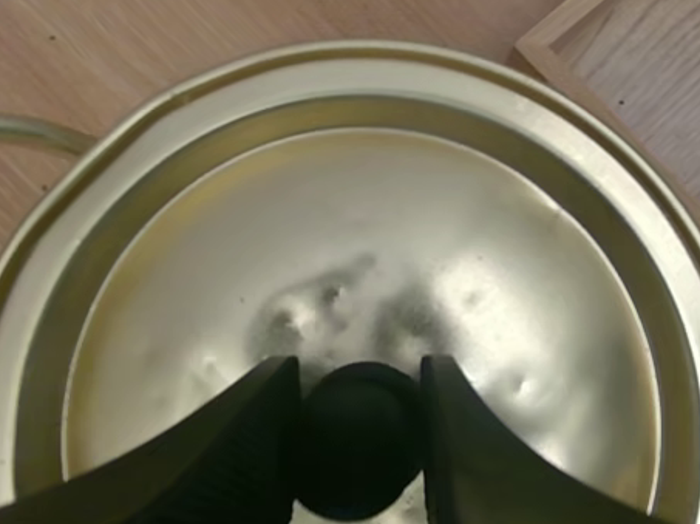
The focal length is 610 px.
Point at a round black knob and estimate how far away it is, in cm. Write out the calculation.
Location: (356, 447)
Opposite edges: (360, 362), (360, 520)
Apparent span = 520 - 362 = 158 px
True span ~ 2.9 cm
Distance from the camera = focal length * true span / apparent span = 610 * 2.9 / 158 = 11.2 cm
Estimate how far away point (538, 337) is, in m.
0.132
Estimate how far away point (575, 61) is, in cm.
20.8
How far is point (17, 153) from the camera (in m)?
0.213
